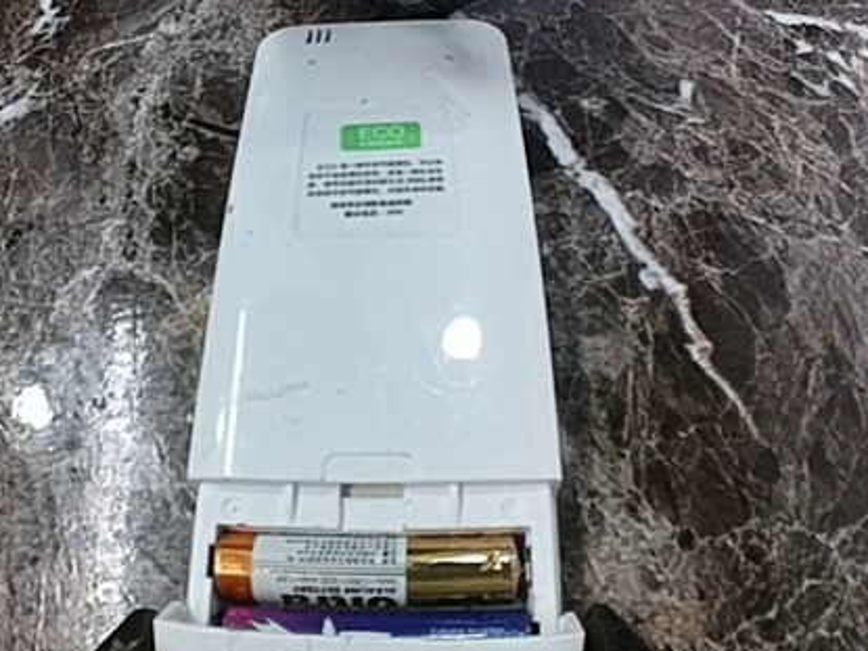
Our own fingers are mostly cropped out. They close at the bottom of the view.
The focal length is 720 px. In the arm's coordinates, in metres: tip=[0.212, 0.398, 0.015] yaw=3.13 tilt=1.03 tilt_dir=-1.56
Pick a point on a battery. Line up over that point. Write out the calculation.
Battery: pixel (264, 568)
Going straight down, the gripper lands at: (370, 646)
Offset right in the picture: about -0.014 m
Offset up in the picture: about 0.010 m
Picture right, in the arm's axes = (cos(yaw), sin(yaw)) = (cos(3.13), sin(3.13)) = (-1.000, 0.012)
Picture up, in the arm's axes = (-sin(yaw), cos(yaw)) = (-0.012, -1.000)
Move = offset right * picture right + offset up * picture up = -0.014 * (-1.000, 0.012) + 0.010 * (-0.012, -1.000) = (0.014, -0.010) m
Goal = tip + move = (0.212, 0.398) + (0.014, -0.010) = (0.226, 0.388) m
Distance to move = sqrt(0.014^2 + (-0.010)^2) = 0.017 m
Lined up before moving (within 0.02 m)? 0.017 < 0.02, so yes
